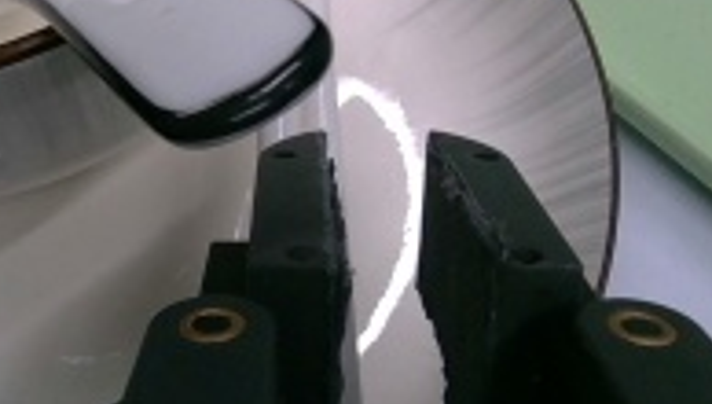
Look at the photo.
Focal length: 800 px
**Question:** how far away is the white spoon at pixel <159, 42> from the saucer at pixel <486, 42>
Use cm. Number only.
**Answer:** 10.7

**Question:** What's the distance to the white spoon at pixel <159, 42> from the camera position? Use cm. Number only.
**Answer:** 6.6

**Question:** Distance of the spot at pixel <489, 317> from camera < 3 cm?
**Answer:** no

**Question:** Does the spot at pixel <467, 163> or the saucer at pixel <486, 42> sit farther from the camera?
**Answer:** saucer at pixel <486, 42>

